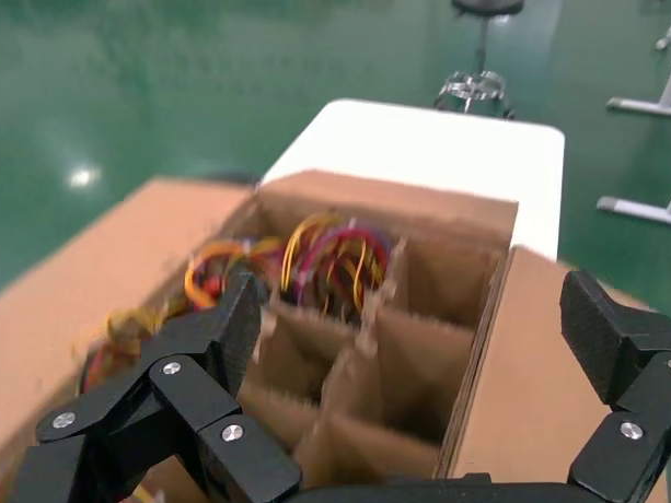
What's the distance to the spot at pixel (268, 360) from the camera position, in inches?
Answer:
The camera is 14.6 in from the spot at pixel (268, 360).
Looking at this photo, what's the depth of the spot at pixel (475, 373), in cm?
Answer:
The depth is 30.6 cm.
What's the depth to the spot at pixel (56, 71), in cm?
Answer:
The depth is 273.7 cm.
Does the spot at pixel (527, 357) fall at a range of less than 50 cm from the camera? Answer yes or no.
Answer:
yes
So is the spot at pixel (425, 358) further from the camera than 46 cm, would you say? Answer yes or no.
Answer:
no
